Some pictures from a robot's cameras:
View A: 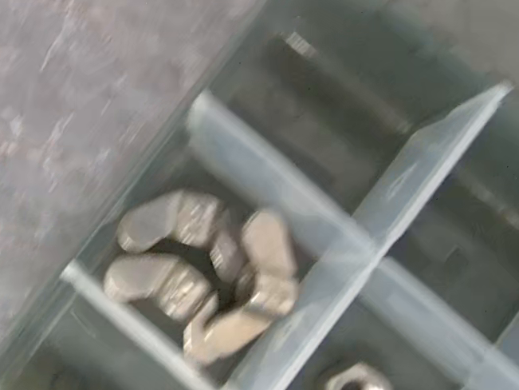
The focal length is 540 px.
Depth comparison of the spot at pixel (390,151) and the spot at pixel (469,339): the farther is the spot at pixel (390,151).
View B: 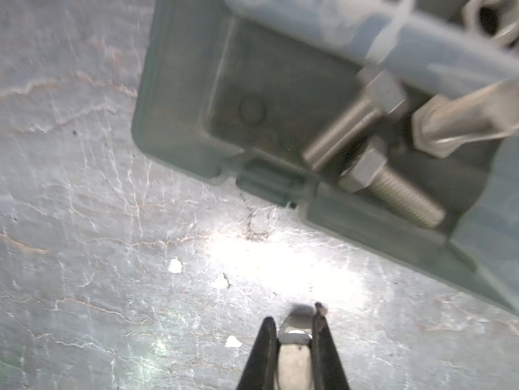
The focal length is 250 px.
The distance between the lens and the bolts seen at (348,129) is 11 centimeters.
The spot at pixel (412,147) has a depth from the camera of 11 centimeters.
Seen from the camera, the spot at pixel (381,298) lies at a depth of 14 centimeters.
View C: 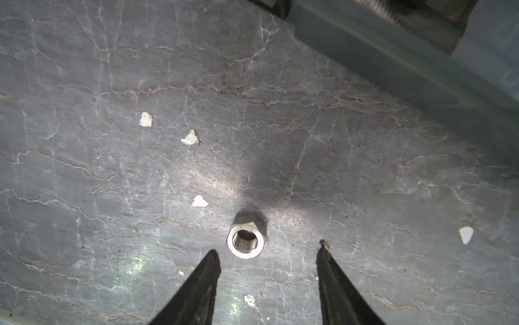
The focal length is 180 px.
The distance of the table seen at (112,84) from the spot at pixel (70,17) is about 4 centimeters.
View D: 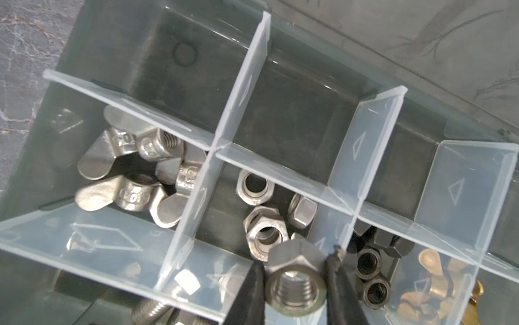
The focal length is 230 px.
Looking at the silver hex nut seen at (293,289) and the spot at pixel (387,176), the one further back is the spot at pixel (387,176).
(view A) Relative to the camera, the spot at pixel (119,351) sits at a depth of 21 centimeters.
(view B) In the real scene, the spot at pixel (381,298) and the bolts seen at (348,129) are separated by 10 centimeters, point to point.
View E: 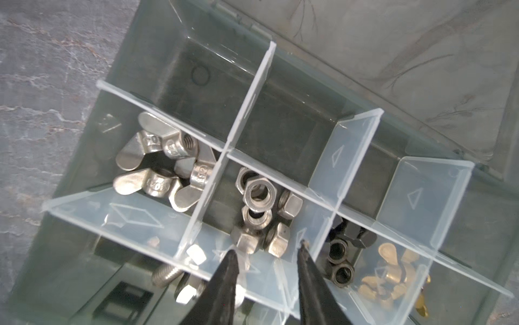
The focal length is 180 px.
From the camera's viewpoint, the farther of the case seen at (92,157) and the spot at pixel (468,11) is the spot at pixel (468,11).
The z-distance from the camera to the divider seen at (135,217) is 12 centimeters.
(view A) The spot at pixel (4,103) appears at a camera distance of 21 centimeters.
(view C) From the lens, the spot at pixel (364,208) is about 12 centimeters away.
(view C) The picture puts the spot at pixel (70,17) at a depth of 11 centimeters.
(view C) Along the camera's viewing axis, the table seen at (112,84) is 11 centimeters out.
